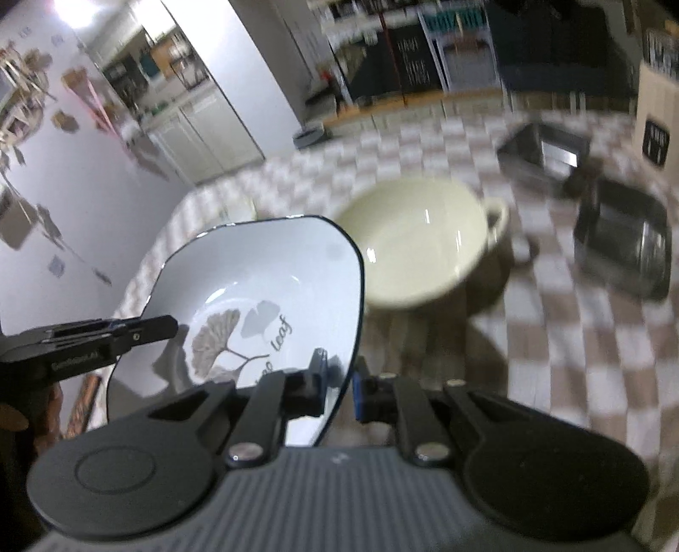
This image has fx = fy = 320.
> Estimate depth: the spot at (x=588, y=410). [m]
0.182 metres
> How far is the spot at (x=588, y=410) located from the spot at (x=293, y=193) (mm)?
529 millimetres
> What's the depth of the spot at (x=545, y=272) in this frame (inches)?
10.6 inches
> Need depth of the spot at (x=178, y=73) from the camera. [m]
2.107 metres
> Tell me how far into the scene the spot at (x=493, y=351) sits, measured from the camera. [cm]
25.2 centimetres
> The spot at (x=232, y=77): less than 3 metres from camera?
Yes
